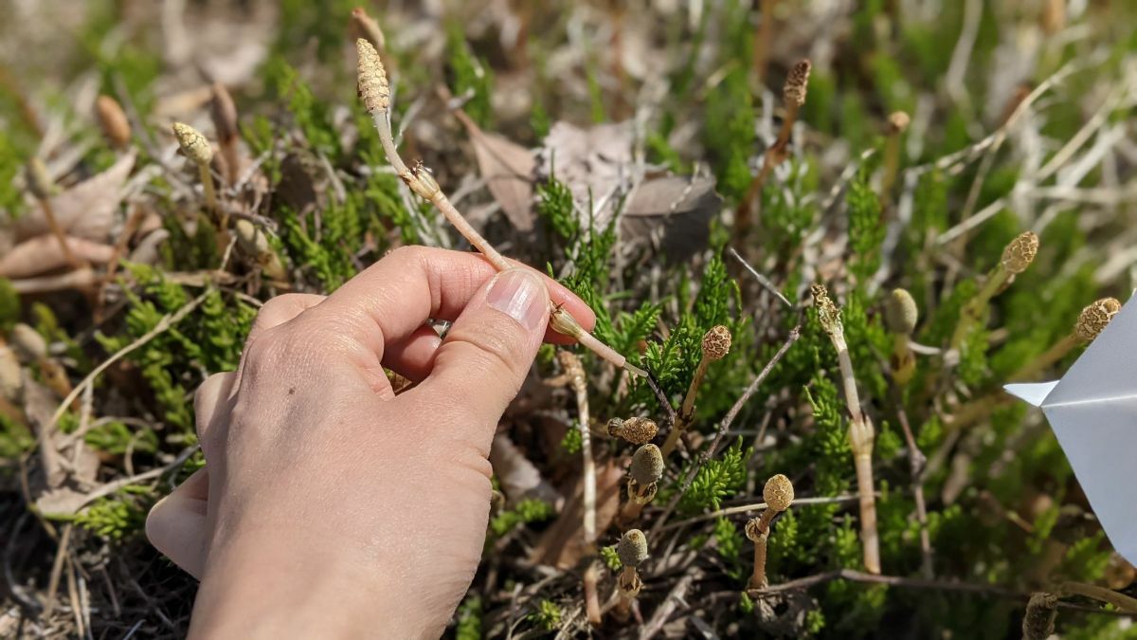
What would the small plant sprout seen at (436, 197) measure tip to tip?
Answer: Somewhere around 4.5 inches.
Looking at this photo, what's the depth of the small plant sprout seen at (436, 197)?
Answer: Close to 12.6 inches.
